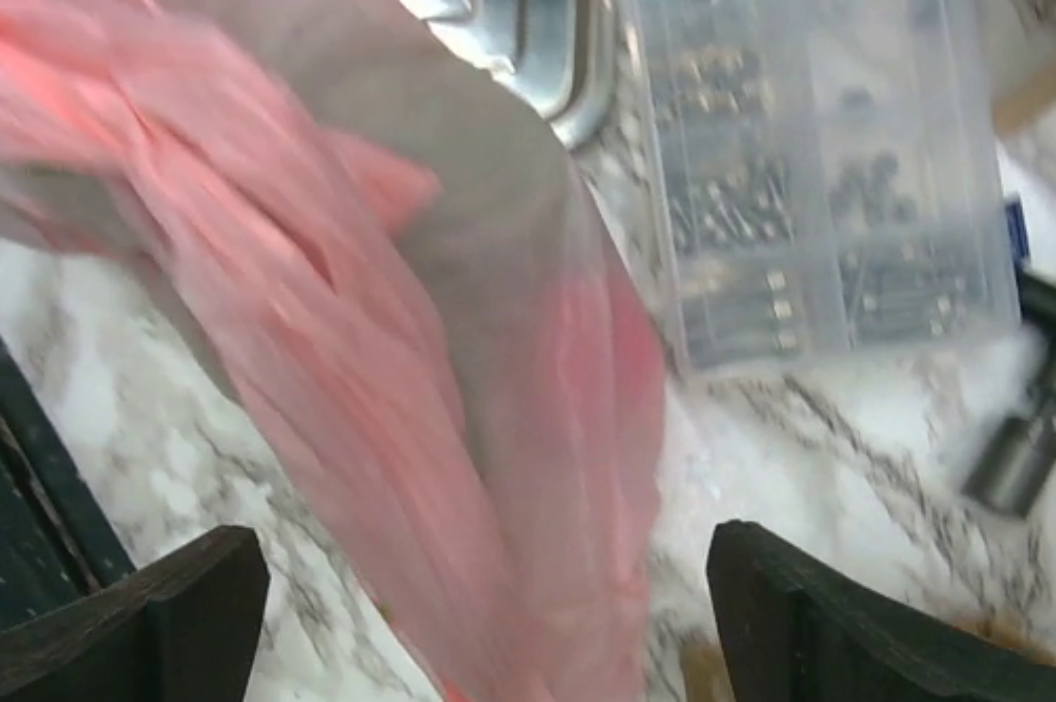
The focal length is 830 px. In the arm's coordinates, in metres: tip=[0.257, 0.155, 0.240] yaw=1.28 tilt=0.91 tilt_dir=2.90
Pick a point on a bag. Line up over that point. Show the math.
Bag: at (49, 83)
Spot straight below the gripper: (535, 492)
Error right in the picture ≈ -0.096 m
Error up in the picture ≈ 0.098 m
Picture right, in the arm's axes = (cos(yaw), sin(yaw)) = (cos(1.28), sin(1.28)) = (0.287, 0.958)
Picture up, in the arm's axes = (-sin(yaw), cos(yaw)) = (-0.958, 0.287)
Move = error right × picture right + error up × picture up = -0.096 × (0.287, 0.958) + 0.098 × (-0.958, 0.287) = (-0.121, -0.064) m
Goal = tip + move = (0.257, 0.155) + (-0.121, -0.064) = (0.136, 0.091) m
Length of the move = √((-0.121)² + (-0.064)²) = 0.137 m
Already lined up (within 0.02 m)? 0.137 ≥ 0.02, so no
